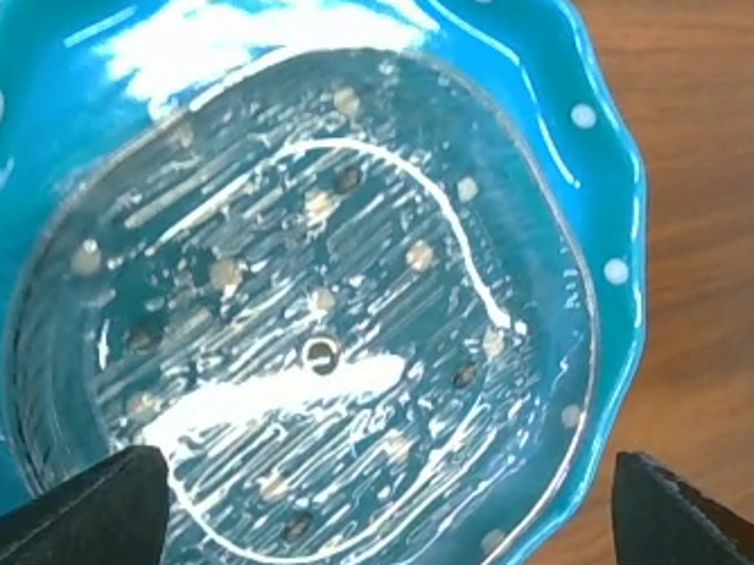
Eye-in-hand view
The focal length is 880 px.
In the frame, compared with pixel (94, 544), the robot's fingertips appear higher.
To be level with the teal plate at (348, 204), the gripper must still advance 92 millimeters.
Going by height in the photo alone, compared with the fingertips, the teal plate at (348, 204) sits higher.
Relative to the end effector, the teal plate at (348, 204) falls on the left.
